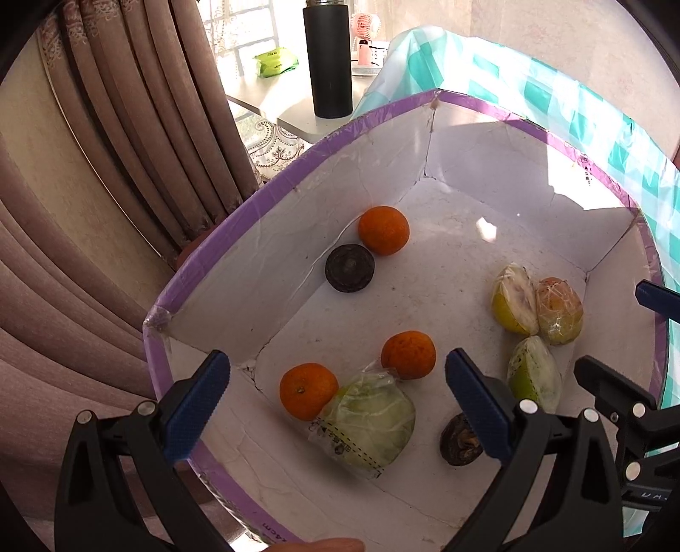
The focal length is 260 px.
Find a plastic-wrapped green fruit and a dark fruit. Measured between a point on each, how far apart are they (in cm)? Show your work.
Plastic-wrapped green fruit: at (513, 301), depth: about 16.6 cm
Dark fruit: at (350, 265), depth: about 21.1 cm
Offset in the image plane: about 12.6 cm
Depth offset = 21.1 - 16.6 = 4.5 cm
Total distance = sqrt(offset in the image plane^2 + depth offset^2) = sqrt(12.6^2 + 4.5^2) = 13.4 cm
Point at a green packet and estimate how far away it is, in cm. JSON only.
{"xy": [275, 62], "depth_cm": 57.7}
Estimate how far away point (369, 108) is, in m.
0.194
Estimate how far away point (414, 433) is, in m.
0.162
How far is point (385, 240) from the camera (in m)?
0.216
